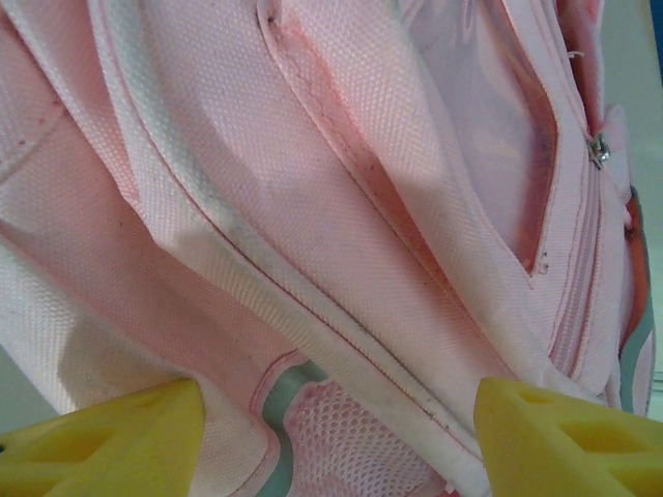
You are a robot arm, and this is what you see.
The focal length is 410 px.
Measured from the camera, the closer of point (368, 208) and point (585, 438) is point (585, 438).
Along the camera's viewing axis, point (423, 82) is eighty-six millimetres out.
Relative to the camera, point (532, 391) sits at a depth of eighty-two millimetres.
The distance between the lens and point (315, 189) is eighty-eight millimetres.
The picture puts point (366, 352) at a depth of ninety-three millimetres.
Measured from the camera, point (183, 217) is seventy-eight millimetres away.
